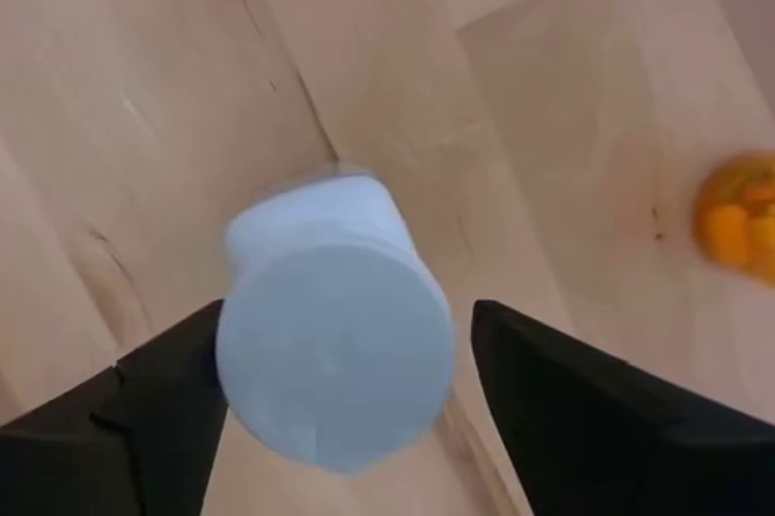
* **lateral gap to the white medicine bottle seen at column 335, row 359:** left 7 mm
